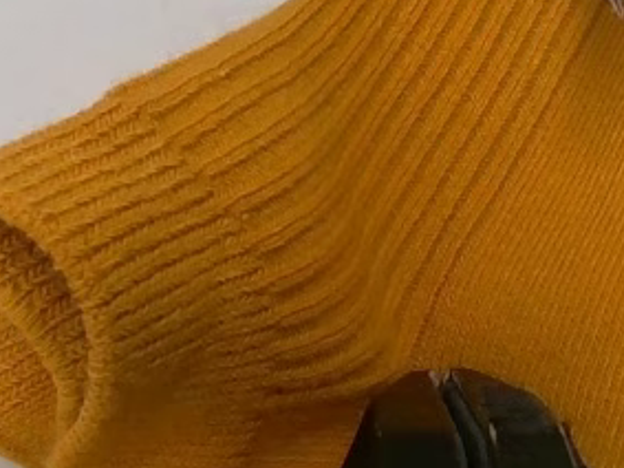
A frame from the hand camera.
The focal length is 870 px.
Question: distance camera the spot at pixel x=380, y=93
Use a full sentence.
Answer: The depth of the spot at pixel x=380, y=93 is 102 mm.

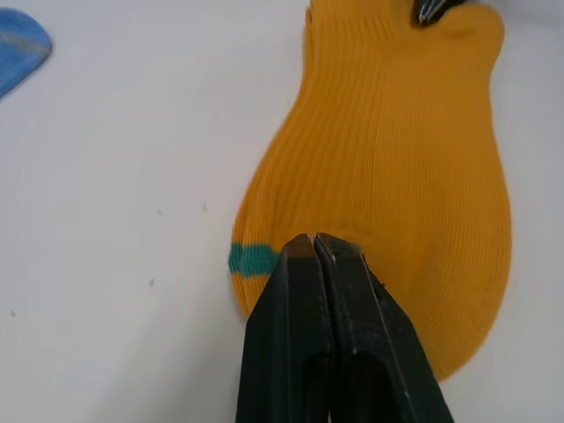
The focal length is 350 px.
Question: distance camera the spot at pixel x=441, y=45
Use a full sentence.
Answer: The depth of the spot at pixel x=441, y=45 is 161 mm.

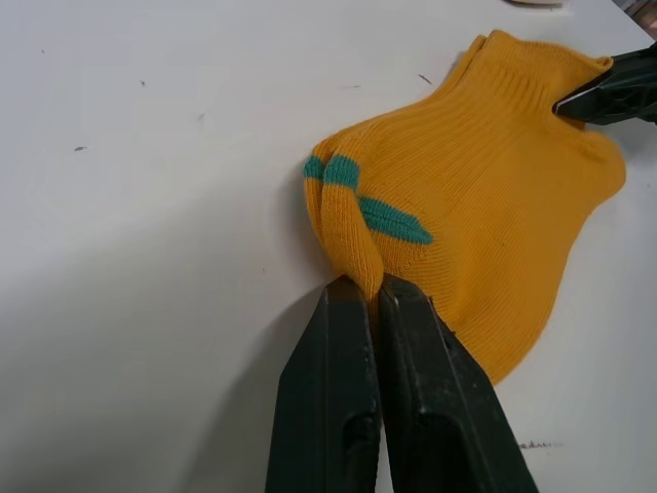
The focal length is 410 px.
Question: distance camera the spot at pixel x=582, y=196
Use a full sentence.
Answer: The depth of the spot at pixel x=582, y=196 is 174 mm.

